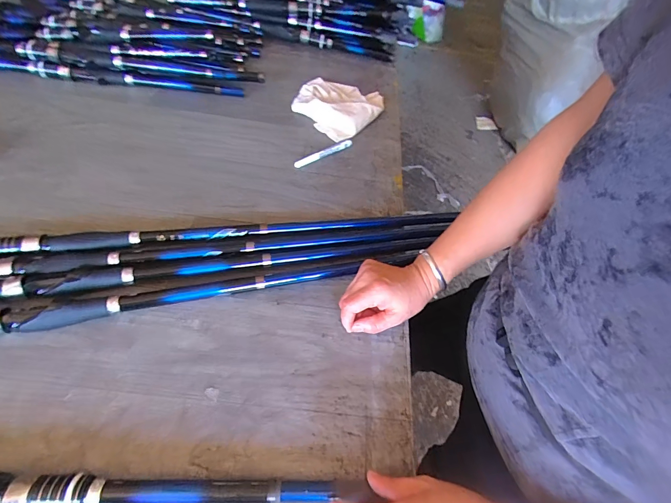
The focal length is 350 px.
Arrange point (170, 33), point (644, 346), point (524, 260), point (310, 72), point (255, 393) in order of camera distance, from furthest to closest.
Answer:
point (310, 72), point (170, 33), point (255, 393), point (524, 260), point (644, 346)

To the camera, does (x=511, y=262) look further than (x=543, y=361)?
Yes

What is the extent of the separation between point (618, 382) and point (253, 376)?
331 mm

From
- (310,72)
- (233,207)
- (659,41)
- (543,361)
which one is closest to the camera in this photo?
(659,41)

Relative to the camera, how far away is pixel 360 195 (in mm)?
581

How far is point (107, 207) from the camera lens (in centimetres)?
51.4

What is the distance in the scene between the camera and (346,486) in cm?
33.9

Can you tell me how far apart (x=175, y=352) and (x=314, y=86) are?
56.9 centimetres

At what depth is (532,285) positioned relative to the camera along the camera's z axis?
0.296 m

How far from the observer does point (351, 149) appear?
641 millimetres

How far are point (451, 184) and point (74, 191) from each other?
5.335 feet

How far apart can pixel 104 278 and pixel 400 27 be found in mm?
856

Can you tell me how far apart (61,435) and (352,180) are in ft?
1.632

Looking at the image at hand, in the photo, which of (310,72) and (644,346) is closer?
(644,346)

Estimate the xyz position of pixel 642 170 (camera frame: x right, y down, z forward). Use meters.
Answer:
(0.171, -0.045, 0.195)

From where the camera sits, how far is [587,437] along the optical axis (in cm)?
25.5

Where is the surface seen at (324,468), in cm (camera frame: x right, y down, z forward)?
(-1.1, 21.8, 35.1)

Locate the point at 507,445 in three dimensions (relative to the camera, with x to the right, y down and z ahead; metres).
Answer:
(0.161, 0.181, 0.326)

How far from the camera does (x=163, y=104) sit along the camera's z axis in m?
0.662

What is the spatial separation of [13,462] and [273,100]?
65.8cm

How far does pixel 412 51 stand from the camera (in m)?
2.298

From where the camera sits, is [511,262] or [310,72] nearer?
[511,262]

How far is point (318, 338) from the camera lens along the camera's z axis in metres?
0.430
